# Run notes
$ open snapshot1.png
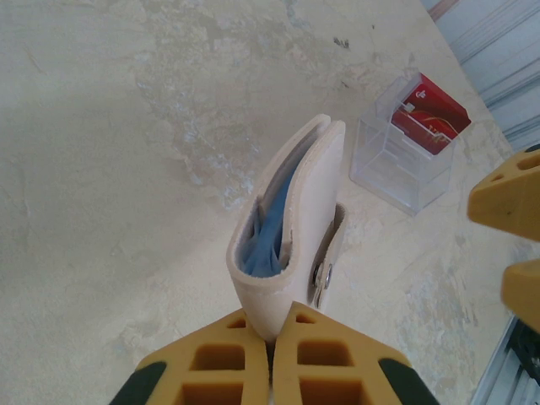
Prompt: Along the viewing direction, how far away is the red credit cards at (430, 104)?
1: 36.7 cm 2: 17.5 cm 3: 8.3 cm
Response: 1

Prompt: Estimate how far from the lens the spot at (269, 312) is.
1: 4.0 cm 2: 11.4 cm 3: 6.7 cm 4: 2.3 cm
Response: 3

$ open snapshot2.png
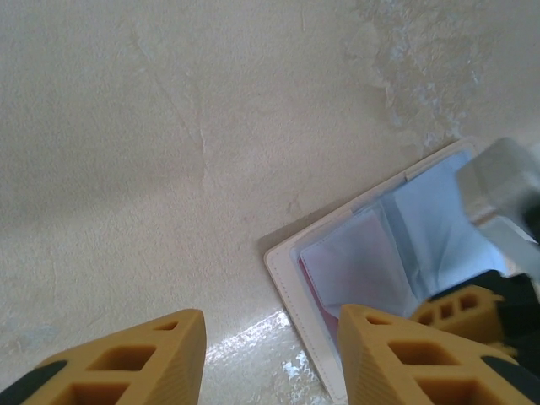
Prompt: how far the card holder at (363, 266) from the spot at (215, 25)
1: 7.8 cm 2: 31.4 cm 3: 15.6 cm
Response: 3

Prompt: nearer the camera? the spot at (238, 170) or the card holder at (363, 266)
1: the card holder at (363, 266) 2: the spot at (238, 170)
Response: 2

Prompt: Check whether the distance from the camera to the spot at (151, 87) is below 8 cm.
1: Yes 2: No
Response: 2

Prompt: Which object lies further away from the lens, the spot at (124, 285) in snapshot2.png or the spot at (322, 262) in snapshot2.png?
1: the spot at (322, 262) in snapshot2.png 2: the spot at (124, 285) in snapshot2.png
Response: 1

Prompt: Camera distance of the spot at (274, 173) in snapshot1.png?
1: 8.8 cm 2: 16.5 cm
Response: 1

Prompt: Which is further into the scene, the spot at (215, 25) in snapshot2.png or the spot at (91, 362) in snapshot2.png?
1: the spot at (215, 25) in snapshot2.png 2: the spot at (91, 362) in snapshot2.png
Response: 1

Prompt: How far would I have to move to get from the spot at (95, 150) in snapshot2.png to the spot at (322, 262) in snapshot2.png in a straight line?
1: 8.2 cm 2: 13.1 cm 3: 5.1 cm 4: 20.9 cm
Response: 2

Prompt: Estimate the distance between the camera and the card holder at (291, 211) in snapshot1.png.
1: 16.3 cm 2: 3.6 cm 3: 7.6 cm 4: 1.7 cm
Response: 3

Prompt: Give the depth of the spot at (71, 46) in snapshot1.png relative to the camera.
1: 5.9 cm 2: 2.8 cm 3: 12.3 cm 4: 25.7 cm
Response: 4

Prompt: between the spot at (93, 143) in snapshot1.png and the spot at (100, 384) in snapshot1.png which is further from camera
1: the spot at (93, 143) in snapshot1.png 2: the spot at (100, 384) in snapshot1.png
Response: 1

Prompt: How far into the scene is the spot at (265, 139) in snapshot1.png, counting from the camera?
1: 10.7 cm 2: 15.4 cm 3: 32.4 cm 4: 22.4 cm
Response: 3

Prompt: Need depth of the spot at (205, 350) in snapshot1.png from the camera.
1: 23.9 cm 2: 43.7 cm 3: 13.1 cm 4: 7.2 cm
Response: 4

